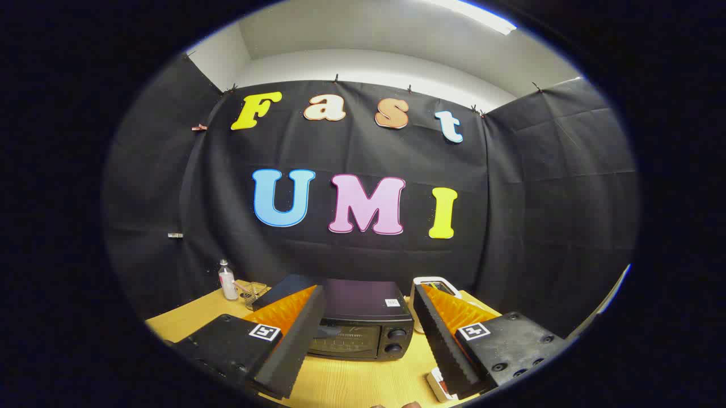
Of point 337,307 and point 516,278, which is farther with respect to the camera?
point 516,278

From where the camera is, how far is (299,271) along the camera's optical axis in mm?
809

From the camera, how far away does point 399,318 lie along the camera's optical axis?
284 mm

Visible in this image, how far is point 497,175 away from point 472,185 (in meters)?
0.222

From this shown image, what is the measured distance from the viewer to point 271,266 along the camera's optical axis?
77.8cm

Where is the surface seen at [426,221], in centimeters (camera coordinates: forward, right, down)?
(93.3, 30.0, 5.8)

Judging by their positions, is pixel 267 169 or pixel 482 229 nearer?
pixel 267 169

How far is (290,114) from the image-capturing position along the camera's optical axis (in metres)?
0.841

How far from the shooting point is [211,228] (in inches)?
27.44

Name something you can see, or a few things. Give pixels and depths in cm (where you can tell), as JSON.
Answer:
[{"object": "little wire basket", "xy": [255, 293]}, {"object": "wooden table", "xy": [363, 379]}, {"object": "small clear bottle", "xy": [228, 280]}, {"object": "small white dish", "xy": [435, 385]}, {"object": "black toaster oven", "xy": [363, 326], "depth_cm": 27.1}]

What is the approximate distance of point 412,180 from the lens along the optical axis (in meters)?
0.933

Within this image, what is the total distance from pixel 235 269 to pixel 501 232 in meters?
1.517

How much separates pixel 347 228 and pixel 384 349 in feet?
2.157

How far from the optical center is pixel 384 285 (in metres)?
0.461

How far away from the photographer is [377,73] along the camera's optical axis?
97.2 cm

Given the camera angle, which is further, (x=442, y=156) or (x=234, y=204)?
(x=442, y=156)

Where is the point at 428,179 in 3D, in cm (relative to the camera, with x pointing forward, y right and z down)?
(94.9, 31.8, -19.8)

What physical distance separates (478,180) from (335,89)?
3.630ft
